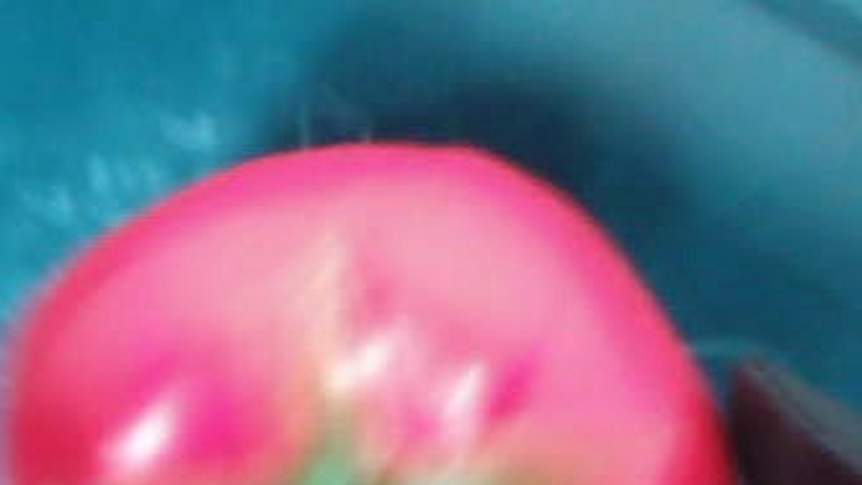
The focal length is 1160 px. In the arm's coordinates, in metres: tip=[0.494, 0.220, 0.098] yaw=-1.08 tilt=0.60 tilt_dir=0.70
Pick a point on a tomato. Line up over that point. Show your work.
Tomato: at (362, 460)
Where the gripper would land: (313, 399)
Offset right in the image ≈ 0.007 m
Offset up in the image ≈ -0.004 m
Image right, in the arm's axes = (cos(yaw), sin(yaw)) = (cos(-1.08), sin(-1.08)) = (0.471, -0.882)
Image up, in the arm's axes = (-sin(yaw), cos(yaw)) = (0.882, 0.471)
Move = offset right · image right + offset up · image up = 0.007 · (0.471, -0.882) + (-0.004) · (0.882, 0.471) = (0.000, -0.008) m
New position = tip + move = (0.494, 0.220) + (0.000, -0.008) = (0.494, 0.212) m
Distance to move = √(0.000² + (-0.008)²) = 0.008 m
Lined up already (within 0.02 m)? 0.008 < 0.02, so yes
